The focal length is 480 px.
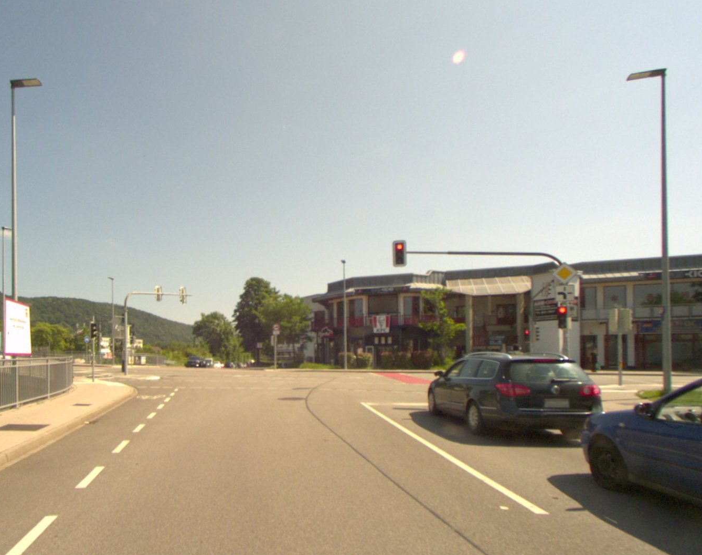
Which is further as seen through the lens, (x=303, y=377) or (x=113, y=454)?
(x=303, y=377)

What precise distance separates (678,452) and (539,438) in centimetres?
347

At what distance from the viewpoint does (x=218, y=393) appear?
17.3 metres

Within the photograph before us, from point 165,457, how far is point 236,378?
19.0 meters

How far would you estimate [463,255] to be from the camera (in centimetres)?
2075

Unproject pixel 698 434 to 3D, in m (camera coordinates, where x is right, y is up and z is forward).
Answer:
(3.15, -1.52, 5.21)

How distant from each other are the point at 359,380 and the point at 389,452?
1727cm

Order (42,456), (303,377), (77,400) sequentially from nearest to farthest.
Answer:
(42,456)
(77,400)
(303,377)

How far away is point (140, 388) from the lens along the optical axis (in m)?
19.7

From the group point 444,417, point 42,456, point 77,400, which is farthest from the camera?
point 77,400

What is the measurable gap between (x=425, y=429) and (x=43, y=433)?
7.85m

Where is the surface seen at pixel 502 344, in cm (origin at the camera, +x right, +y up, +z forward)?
(1220, -597, 4432)

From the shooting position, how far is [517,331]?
51.8 metres

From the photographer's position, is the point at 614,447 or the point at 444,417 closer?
the point at 614,447

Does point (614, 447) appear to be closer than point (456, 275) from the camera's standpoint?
Yes

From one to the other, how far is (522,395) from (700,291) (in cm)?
4991

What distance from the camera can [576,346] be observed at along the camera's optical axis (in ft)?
140

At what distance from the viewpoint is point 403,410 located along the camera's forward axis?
1339 centimetres

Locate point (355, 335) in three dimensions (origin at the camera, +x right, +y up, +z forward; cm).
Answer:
(9, -564, 4742)

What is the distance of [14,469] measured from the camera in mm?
5883

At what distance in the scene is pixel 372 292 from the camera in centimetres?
4661

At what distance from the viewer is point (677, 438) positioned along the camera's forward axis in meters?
5.15

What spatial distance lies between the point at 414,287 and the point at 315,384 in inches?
1006
